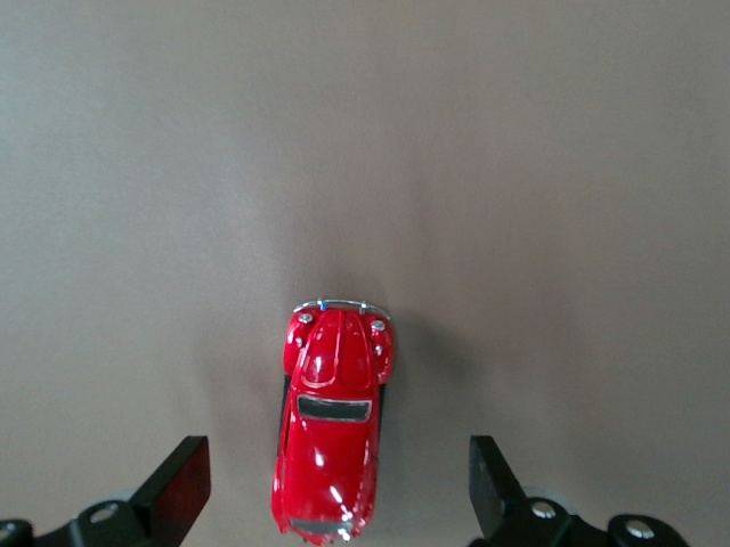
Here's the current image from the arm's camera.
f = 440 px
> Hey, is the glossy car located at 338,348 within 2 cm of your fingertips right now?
no
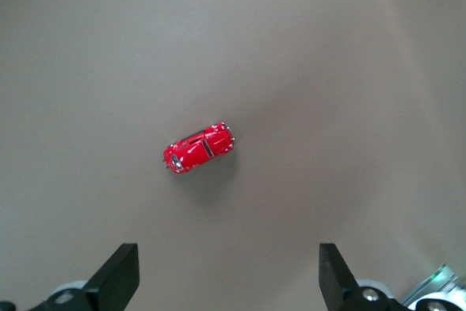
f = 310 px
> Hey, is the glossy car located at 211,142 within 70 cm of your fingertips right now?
yes
